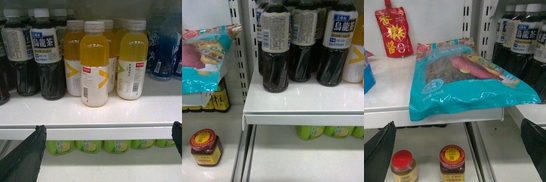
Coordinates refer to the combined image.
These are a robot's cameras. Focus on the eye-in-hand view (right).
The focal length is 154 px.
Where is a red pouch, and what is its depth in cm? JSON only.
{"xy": [394, 32], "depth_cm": 49.5}
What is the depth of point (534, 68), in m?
0.343
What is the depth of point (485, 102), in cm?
23.8
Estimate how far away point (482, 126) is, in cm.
67.1
